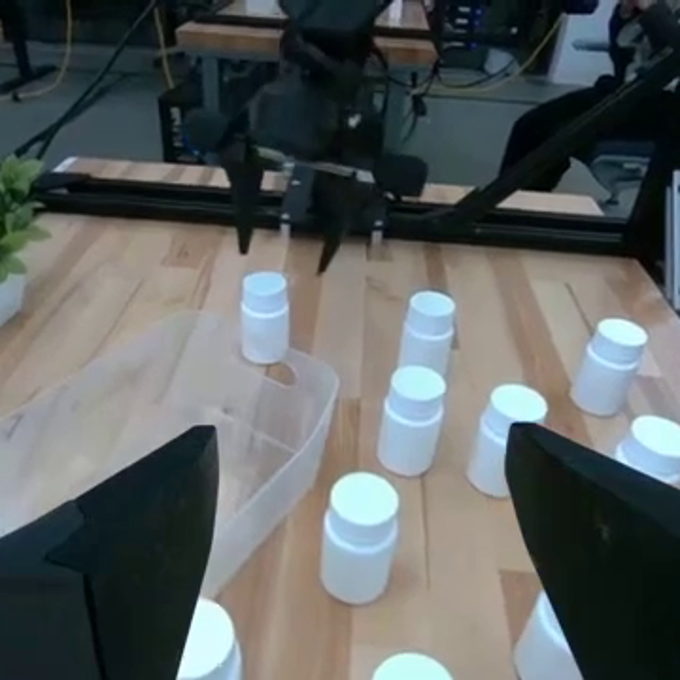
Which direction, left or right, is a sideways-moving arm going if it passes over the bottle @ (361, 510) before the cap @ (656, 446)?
Right.
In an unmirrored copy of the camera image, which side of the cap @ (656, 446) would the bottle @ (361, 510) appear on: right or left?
Left.
